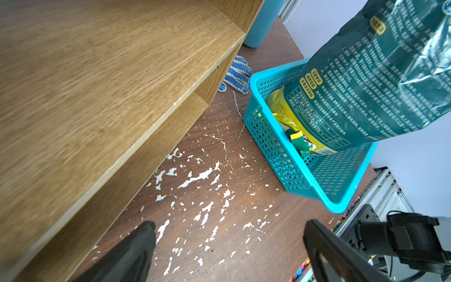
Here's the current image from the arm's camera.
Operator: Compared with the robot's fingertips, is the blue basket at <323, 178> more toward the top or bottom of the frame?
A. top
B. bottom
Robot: A. top
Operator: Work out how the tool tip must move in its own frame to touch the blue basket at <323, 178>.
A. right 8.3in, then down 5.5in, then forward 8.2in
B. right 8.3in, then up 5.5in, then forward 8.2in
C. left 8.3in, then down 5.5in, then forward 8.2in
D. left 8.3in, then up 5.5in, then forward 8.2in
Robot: A. right 8.3in, then down 5.5in, then forward 8.2in
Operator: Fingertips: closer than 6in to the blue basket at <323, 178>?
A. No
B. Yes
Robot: A. No
